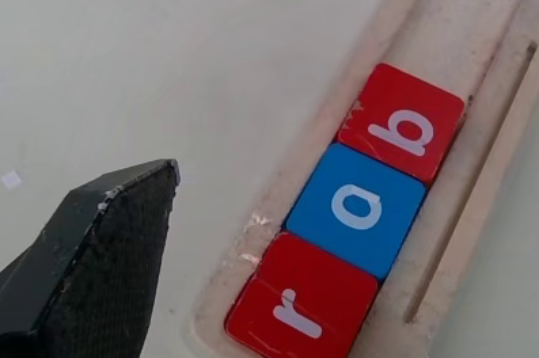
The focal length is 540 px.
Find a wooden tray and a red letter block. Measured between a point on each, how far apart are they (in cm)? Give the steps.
Wooden tray: pixel (471, 22), depth ~ 18.4 cm
Red letter block: pixel (402, 121), depth ~ 16.0 cm
Difference in the image plane ~ 4.5 cm
Depth difference = 18.4 - 16.0 = 2.4 cm
Total distance = sqrt(difference in the image plane**2 + depth difference**2) = sqrt(4.5**2 + 2.4**2) = 5.1 cm
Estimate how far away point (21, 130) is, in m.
0.159
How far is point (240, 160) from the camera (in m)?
0.158
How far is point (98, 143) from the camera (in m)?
0.158
